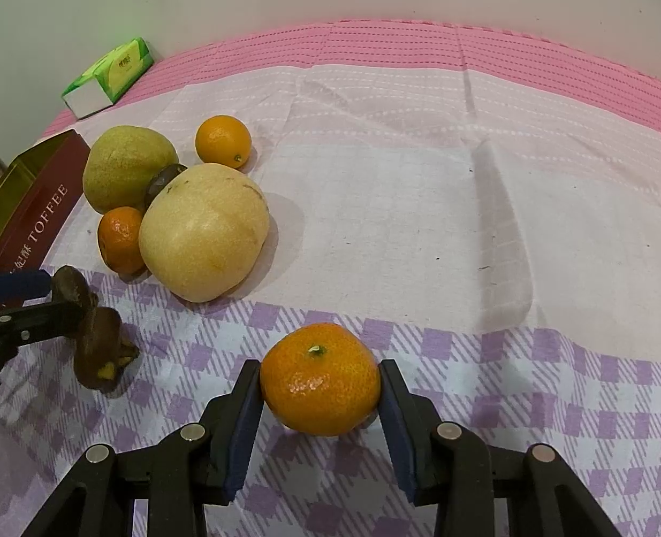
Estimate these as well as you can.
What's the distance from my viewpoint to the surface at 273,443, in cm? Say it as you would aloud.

twelve centimetres

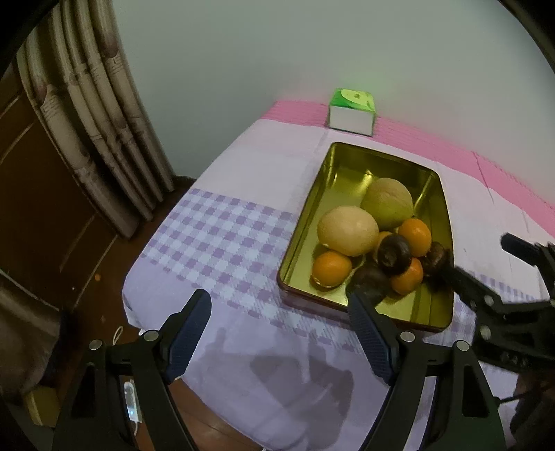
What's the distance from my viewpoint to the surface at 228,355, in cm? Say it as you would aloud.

eighteen centimetres

